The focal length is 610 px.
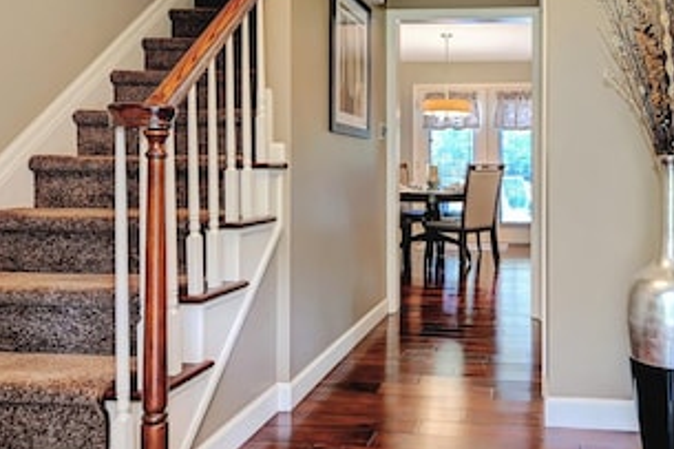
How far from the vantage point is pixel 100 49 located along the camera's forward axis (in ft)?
9.68

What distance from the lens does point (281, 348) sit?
263 centimetres

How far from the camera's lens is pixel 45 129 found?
8.70ft

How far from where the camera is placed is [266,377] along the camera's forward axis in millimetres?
2533

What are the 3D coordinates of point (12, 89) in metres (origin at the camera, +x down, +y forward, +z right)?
(-0.51, 2.53, -1.15)

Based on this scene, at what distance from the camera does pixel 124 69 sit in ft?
9.96

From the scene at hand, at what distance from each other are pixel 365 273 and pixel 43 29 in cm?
197

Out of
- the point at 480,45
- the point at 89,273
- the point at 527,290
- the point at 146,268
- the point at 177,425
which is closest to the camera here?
the point at 146,268

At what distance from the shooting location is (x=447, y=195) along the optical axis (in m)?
5.82

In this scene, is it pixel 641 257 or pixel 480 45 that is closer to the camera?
pixel 641 257

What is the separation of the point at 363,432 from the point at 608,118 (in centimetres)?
149

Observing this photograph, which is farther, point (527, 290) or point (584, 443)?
point (527, 290)

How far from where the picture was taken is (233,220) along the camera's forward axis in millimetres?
2228

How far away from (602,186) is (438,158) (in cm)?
649

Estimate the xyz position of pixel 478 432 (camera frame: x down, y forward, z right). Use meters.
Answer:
(0.77, 2.31, 0.54)

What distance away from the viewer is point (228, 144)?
2.21 meters

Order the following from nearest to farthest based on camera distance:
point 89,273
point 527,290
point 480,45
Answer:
point 89,273
point 527,290
point 480,45

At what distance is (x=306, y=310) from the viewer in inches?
110

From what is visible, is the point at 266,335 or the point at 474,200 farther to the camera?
the point at 474,200

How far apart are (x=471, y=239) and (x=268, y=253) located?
20.9 ft

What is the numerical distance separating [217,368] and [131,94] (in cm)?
143

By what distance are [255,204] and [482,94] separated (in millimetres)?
6476

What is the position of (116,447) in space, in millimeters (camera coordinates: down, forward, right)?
(536, 1726, -512)
